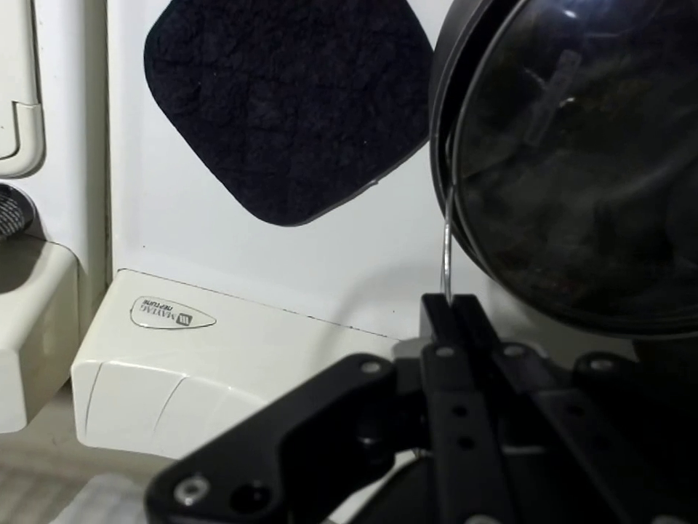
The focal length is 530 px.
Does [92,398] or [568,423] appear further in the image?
[92,398]

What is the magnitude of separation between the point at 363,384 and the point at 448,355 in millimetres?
24

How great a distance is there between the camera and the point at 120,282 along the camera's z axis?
16.76 inches

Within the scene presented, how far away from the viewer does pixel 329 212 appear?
1.253 ft

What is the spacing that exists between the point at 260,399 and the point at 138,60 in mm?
246

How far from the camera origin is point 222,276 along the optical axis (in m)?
0.424

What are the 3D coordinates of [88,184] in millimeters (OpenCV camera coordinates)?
(-192, -57, 396)

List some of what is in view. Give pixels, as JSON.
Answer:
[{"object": "spoon", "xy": [446, 250]}]

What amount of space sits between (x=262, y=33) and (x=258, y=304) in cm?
20.8

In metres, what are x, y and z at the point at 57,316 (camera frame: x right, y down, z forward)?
(-0.232, 0.044, 0.429)

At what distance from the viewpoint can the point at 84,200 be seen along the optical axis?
0.402m

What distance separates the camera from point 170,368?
0.396 meters

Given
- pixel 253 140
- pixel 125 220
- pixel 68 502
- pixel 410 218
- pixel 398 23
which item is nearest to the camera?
pixel 398 23

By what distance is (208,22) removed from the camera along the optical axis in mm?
314

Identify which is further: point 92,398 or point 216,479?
point 92,398

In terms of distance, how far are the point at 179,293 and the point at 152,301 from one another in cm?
2.1

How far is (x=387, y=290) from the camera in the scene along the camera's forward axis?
41.5 centimetres

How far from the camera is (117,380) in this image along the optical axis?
40.1 cm
